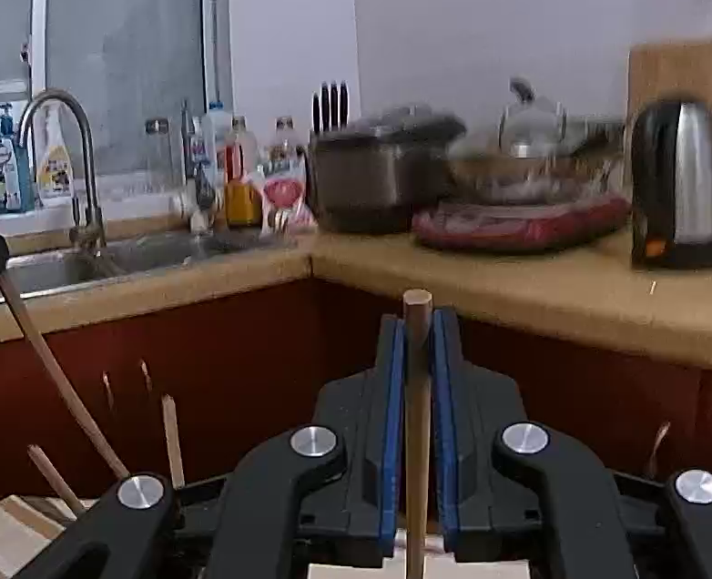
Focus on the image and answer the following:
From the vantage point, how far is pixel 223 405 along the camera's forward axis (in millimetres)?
969

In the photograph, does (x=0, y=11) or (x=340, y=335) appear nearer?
(x=340, y=335)

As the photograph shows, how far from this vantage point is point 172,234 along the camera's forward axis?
4.368 feet

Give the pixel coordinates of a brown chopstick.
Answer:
(417,533)

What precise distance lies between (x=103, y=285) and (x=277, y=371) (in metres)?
0.352

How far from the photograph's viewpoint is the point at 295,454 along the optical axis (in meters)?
0.084

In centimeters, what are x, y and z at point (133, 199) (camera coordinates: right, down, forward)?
(-58.8, -21.5, 137.4)

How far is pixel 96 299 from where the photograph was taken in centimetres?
80.7

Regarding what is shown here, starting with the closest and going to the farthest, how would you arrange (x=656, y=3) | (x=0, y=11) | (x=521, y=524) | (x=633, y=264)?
(x=521, y=524) < (x=633, y=264) < (x=656, y=3) < (x=0, y=11)

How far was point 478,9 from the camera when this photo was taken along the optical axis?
1.259 meters

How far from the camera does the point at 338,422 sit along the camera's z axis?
0.096 meters

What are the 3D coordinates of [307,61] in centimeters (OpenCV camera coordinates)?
(-15.8, -68.2, 158.9)

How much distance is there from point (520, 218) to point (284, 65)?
40.04 inches

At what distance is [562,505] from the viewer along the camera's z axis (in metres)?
0.069

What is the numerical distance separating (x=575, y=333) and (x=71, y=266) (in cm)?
92.6

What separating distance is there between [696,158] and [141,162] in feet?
4.606

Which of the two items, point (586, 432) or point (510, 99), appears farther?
point (510, 99)

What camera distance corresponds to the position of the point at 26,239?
119.8cm
